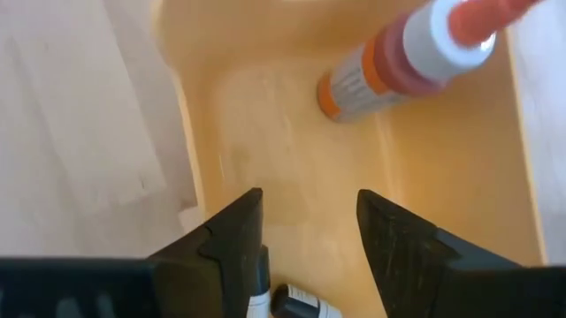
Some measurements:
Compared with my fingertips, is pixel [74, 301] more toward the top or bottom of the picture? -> Pixel [74, 301] is nearer the bottom of the picture than the fingertips.
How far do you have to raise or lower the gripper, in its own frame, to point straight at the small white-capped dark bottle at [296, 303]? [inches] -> The TCP, moving up or down in the tool frame to center on the small white-capped dark bottle at [296, 303], needs to go 3.1 inches down.
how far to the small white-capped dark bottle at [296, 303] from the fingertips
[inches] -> Distance is 3.3 inches.
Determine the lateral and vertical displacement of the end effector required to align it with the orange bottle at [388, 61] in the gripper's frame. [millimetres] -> To center the orange bottle at [388, 61] on the tool axis, the gripper moves 32 millimetres to the right and 52 millimetres up.
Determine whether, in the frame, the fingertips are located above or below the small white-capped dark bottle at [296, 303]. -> The fingertips appear above the small white-capped dark bottle at [296, 303] in the frame.
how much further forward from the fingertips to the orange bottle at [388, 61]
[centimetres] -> Around 2.6 centimetres to go.
